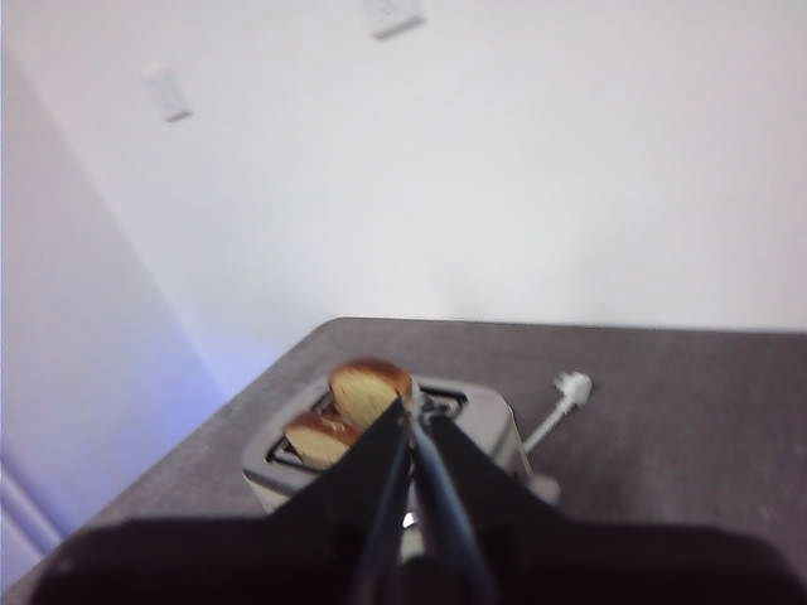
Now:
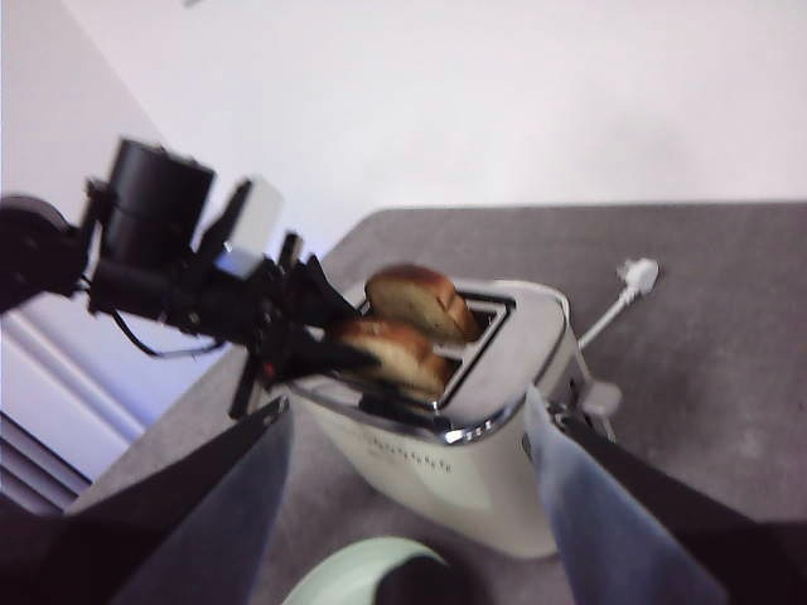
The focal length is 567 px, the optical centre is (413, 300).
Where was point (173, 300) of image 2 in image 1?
moved
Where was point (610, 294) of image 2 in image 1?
[549, 404]
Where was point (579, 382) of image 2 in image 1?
[522, 475]
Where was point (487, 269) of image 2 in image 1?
[436, 376]
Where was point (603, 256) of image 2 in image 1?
[543, 370]
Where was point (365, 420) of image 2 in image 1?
hidden
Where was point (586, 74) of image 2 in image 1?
[529, 212]
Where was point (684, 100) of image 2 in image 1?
[610, 239]
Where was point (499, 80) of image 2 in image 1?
[455, 209]
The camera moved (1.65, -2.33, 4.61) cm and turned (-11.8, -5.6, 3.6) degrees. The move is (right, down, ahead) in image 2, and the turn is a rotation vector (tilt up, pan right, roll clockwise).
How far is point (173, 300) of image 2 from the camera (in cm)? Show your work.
Same point in image 1: it moved, so can't triangulate
Estimated depth ≈ 37.3 cm
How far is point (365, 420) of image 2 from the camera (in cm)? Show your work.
Same point in image 1: hidden, so can't triangulate
Estimated depth ≈ 43.4 cm
